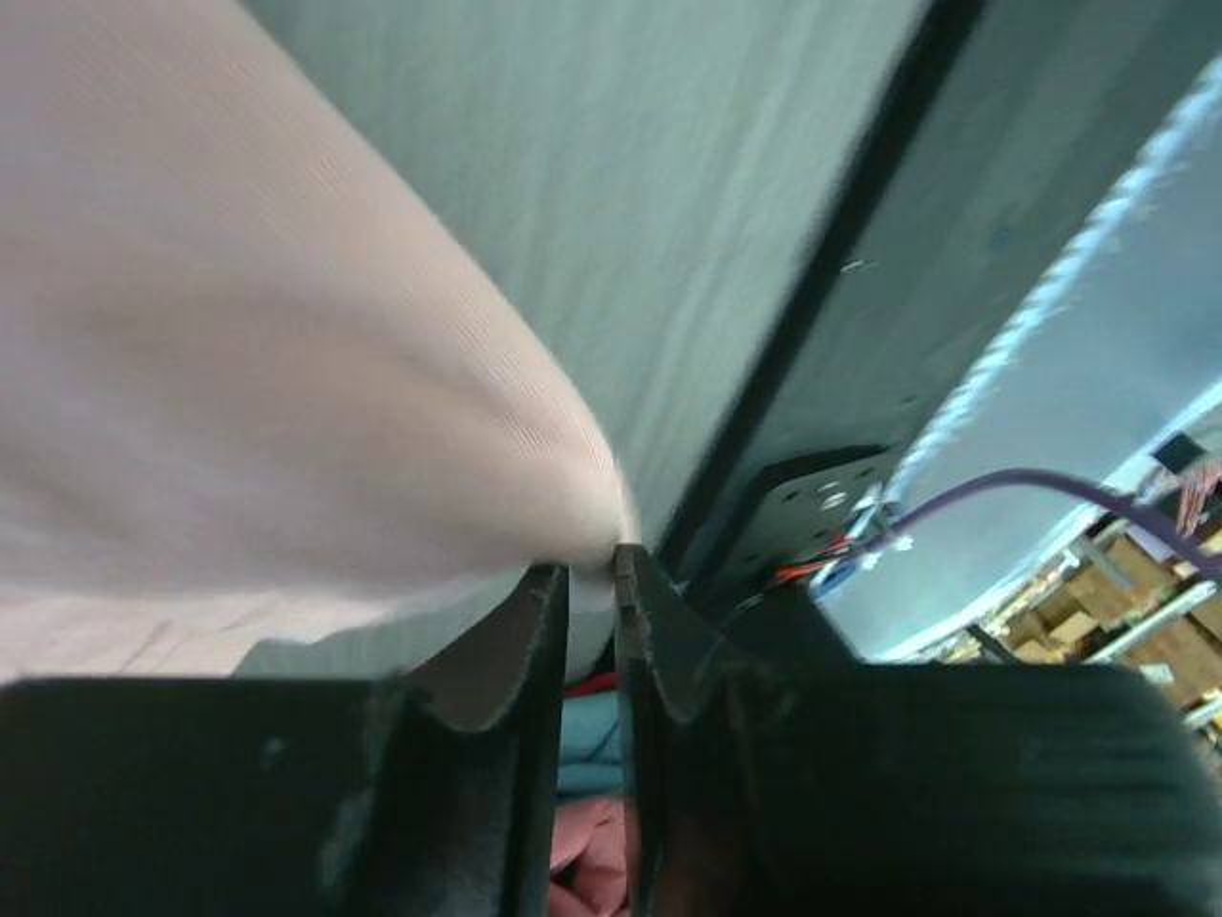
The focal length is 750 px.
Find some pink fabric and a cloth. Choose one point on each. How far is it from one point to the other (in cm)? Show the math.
Pink fabric: at (587, 839), depth: about 29.2 cm
Cloth: at (592, 759), depth: about 32.7 cm
Offset in the image plane: about 1.8 cm
Depth offset = 32.7 - 29.2 = 3.5 cm
Straight-line distance = sqrt(offset in the image plane^2 + depth offset^2) = sqrt(1.8^2 + 3.5^2) = 3.9 cm
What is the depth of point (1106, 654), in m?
2.90
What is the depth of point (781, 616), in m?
0.32
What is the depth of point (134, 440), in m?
0.12
